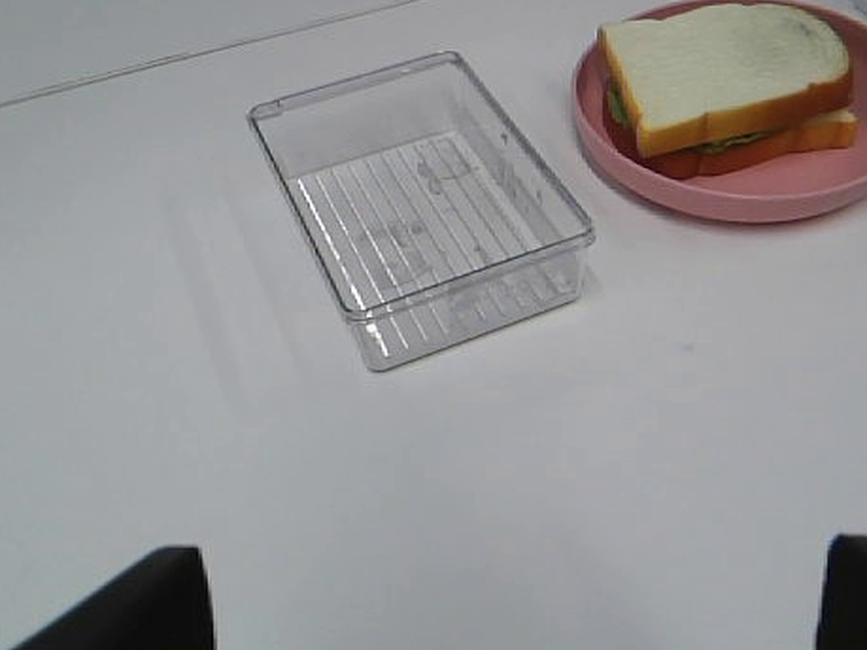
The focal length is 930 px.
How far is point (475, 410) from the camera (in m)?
0.45
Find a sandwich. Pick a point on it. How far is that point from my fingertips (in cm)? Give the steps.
Where the fingertips would meet: at (511, 606), depth ≈ 12.1 cm
Sandwich: at (728, 85), depth ≈ 53.2 cm
Ahead = object depth − fingertip depth = 53.2 − 12.1 = 41.1 cm
Right of the fingertips ≈ 12.3 cm
Down from the fingertips ≈ -18.8 cm
Distance = √(ahead² + right² + down²) = √(41.1² + 12.3² + (-18.8)²) = 46.8 cm
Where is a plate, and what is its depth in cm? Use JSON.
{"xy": [794, 186], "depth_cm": 54.7}
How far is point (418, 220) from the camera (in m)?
0.55
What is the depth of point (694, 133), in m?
0.53
